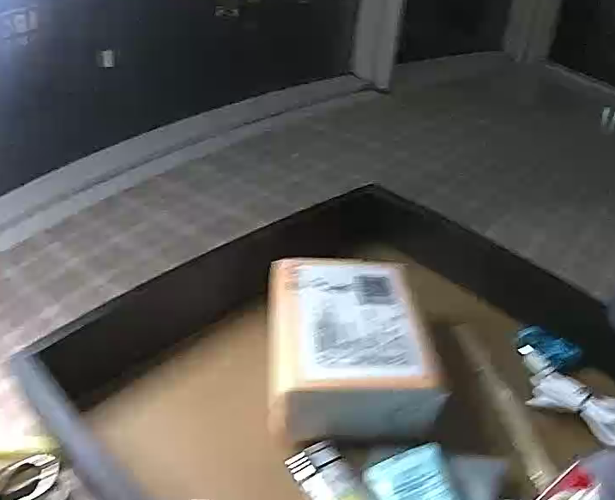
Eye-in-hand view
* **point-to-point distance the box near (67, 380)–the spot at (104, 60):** 37.5 centimeters
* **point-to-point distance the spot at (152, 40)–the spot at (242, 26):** 13.8 centimeters
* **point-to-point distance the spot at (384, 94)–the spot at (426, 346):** 66.7 centimeters
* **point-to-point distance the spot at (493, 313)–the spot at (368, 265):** 12.3 centimeters
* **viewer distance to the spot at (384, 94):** 85.9 centimeters
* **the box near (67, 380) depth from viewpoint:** 27.5 centimeters
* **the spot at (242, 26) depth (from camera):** 64.3 centimeters
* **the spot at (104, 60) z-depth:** 51.3 centimeters
